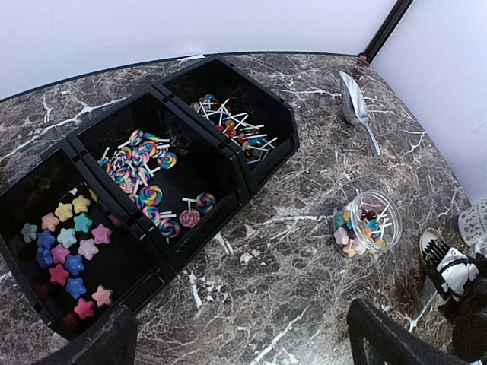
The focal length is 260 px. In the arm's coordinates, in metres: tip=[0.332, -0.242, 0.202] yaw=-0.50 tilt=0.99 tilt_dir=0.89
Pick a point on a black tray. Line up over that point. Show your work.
Black tray: pixel (215, 76)
Where the gripper would land: (196, 324)
Offset right in the image ≈ -0.002 m
Offset up in the image ≈ 0.326 m
Image right, in the arm's axes = (cos(yaw), sin(yaw)) = (cos(-0.50), sin(-0.50)) = (0.878, -0.479)
Image up, in the arm's axes = (-sin(yaw), cos(yaw)) = (0.479, 0.878)
Move = offset right × image right + offset up × image up = -0.002 × (0.878, -0.479) + 0.326 × (0.479, 0.878) = (0.154, 0.287) m
Goal = tip + move = (0.332, -0.242) + (0.154, 0.287) = (0.486, 0.045) m
Length of the move = √(0.154² + 0.287²) = 0.326 m
Lined up already (within 0.02 m)? 0.326 ≥ 0.02, so no
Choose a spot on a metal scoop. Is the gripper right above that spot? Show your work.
Metal scoop: pixel (355, 112)
Where the gripper would land: (196, 324)
Offset right in the image ≈ 0.260 m
Offset up in the image ≈ 0.338 m
Image right, in the arm's axes = (cos(yaw), sin(yaw)) = (cos(-0.50), sin(-0.50)) = (0.878, -0.479)
Image up, in the arm's axes = (-sin(yaw), cos(yaw)) = (0.479, 0.878)
Move = offset right × image right + offset up × image up = 0.260 × (0.878, -0.479) + 0.338 × (0.479, 0.878) = (0.390, 0.172) m
Goal = tip + move = (0.332, -0.242) + (0.390, 0.172) = (0.722, -0.070) m
Length of the move = √(0.390² + 0.172²) = 0.426 m
Lined up (within 0.02 m)? 0.426 ≥ 0.02, so no
